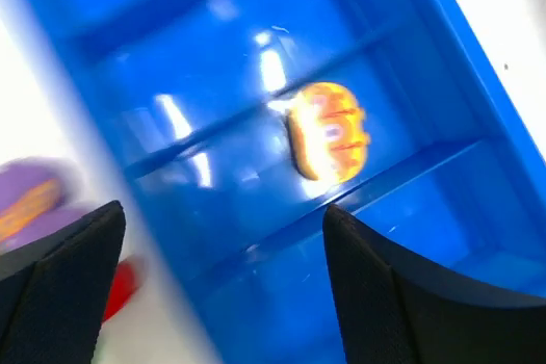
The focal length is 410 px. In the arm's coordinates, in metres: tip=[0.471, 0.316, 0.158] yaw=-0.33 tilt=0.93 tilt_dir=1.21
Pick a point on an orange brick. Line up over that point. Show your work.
Orange brick: at (327, 130)
Going straight down, the gripper lands at: (224, 199)
Gap right in the image: about 0.066 m
Gap up in the image: about 0.046 m
Image right, in the arm's axes = (cos(yaw), sin(yaw)) = (cos(-0.33), sin(-0.33)) = (0.946, -0.324)
Image up, in the arm's axes = (-sin(yaw), cos(yaw)) = (0.324, 0.946)
Move = gap right * image right + gap up * image up = 0.066 * (0.946, -0.324) + 0.046 * (0.324, 0.946) = (0.077, 0.022) m
Goal = tip + move = (0.471, 0.316) + (0.077, 0.022) = (0.548, 0.338) m
Length of the move = sqrt(0.077^2 + 0.022^2) = 0.080 m
Lined up before moving (within 0.02 m)? 0.080 >= 0.02, so no
